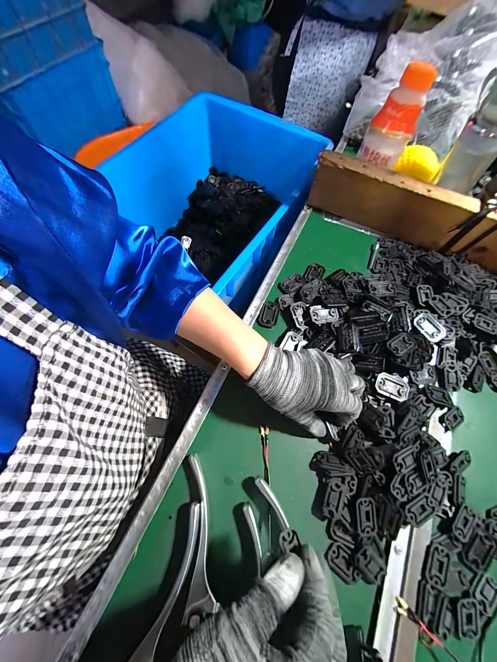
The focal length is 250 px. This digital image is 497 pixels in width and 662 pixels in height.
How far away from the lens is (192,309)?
10.93 inches

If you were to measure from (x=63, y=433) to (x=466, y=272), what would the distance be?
564mm

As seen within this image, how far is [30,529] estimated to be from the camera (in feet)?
0.498

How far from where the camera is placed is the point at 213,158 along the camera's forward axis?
807mm

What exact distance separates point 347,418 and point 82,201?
33.5cm

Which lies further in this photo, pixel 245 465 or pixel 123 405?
pixel 245 465

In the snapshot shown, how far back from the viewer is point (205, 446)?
0.310 m

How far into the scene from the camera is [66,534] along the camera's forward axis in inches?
6.95

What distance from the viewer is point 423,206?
1.290ft

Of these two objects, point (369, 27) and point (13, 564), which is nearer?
point (13, 564)

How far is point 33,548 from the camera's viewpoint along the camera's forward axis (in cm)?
15.3

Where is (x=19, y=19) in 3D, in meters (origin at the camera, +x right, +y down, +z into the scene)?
(-0.796, -1.085, 0.895)

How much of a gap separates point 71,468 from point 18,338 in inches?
3.60

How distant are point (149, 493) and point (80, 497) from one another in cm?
12.4

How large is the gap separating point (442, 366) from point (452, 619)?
10.81 inches

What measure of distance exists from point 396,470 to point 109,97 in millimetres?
1828

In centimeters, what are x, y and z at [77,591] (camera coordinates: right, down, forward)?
(-20.4, 31.2, 29.8)

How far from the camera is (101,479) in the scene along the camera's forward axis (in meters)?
0.197

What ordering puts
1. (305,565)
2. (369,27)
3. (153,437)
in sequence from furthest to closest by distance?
(369,27)
(153,437)
(305,565)

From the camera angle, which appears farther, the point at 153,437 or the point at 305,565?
the point at 153,437

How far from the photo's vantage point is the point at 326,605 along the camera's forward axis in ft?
0.557

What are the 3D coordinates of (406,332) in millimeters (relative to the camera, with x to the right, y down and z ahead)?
(224, 3, 354)

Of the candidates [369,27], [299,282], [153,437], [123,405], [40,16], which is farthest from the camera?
[40,16]
